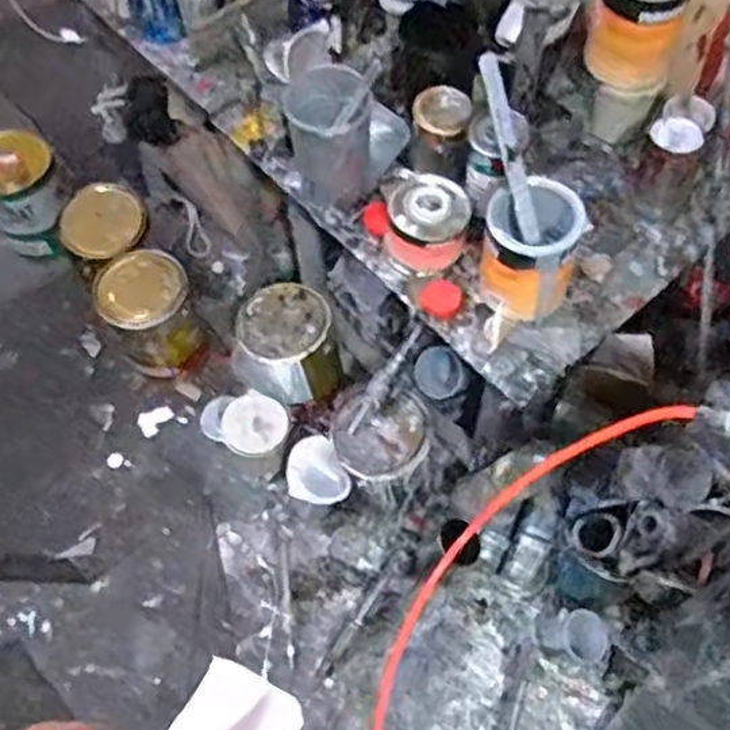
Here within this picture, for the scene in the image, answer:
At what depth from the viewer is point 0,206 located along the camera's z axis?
159.1 centimetres

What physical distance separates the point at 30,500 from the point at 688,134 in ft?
4.05

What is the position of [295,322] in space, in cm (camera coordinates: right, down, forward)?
(-12.1, -7.3, 143.0)

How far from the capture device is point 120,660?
1.35 metres

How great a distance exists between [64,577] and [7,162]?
79.1cm

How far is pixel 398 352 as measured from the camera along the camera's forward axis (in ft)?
4.21

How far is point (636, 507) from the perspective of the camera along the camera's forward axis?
1.14 meters

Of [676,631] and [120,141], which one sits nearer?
[676,631]

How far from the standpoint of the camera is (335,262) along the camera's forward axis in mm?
1413

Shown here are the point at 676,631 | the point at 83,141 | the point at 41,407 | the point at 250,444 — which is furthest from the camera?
the point at 83,141

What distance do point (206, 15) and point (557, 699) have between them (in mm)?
1162

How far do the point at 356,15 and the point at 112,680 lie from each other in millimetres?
1111

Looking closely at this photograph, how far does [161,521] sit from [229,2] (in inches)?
33.03

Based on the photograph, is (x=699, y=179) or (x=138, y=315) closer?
(x=699, y=179)

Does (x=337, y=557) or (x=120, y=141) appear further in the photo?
(x=120, y=141)

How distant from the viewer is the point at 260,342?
1.43m

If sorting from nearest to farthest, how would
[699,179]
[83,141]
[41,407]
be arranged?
[699,179] < [41,407] < [83,141]

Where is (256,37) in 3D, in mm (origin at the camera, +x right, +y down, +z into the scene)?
(-148, -448, 1153)

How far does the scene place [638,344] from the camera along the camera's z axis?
1.19 m

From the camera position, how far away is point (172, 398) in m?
1.57

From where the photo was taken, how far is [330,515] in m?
1.43

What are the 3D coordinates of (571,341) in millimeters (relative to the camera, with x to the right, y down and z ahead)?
(247, -28, 960)

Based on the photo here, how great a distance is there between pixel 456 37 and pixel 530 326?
0.42m
